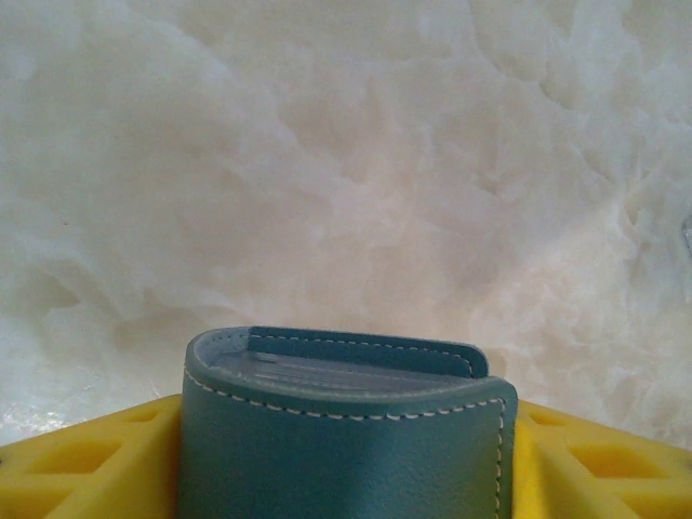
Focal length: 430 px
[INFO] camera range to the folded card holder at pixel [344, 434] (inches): 2.4
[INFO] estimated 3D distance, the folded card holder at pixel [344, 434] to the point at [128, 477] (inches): 1.3
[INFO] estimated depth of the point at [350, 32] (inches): 5.1
